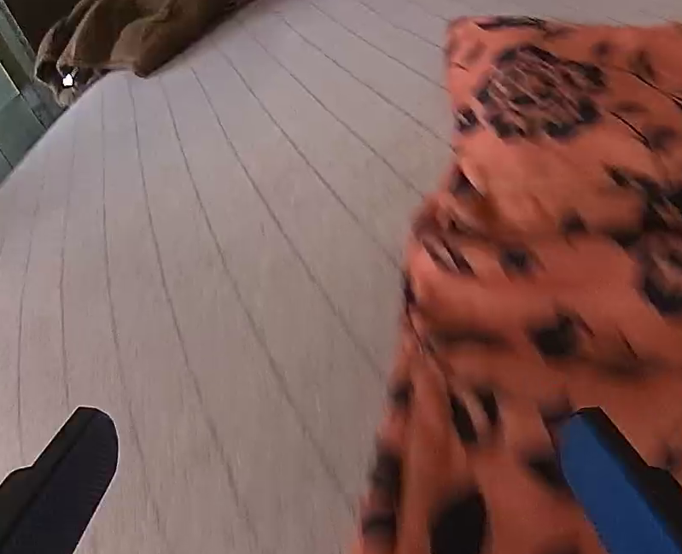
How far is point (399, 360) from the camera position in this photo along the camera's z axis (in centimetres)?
18.9

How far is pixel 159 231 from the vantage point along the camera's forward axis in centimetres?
30.7

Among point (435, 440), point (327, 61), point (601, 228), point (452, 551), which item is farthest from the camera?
point (327, 61)

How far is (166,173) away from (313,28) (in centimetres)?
21.3

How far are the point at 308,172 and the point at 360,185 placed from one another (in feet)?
0.128

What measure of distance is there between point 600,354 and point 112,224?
0.990ft

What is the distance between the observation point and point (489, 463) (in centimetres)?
14.9

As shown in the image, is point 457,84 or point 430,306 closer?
point 430,306

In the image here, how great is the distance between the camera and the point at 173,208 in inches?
12.57

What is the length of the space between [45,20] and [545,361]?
1.056m

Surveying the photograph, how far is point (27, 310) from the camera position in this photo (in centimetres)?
29.7

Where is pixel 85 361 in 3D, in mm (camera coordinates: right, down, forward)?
(-132, 45, 247)

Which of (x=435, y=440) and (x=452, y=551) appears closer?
(x=452, y=551)

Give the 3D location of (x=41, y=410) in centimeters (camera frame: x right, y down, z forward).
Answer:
(-15.4, 7.0, 23.4)

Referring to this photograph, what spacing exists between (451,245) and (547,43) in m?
0.147

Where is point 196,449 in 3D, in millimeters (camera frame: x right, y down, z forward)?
(-57, 69, 196)

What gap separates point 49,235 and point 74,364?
0.155 metres

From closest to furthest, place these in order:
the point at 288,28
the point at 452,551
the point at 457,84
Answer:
the point at 452,551 → the point at 457,84 → the point at 288,28

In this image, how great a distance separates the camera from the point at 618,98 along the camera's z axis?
221 mm

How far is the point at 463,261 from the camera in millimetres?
198

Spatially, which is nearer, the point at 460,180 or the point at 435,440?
the point at 435,440

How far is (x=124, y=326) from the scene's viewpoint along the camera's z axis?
0.846ft

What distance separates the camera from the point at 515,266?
189mm
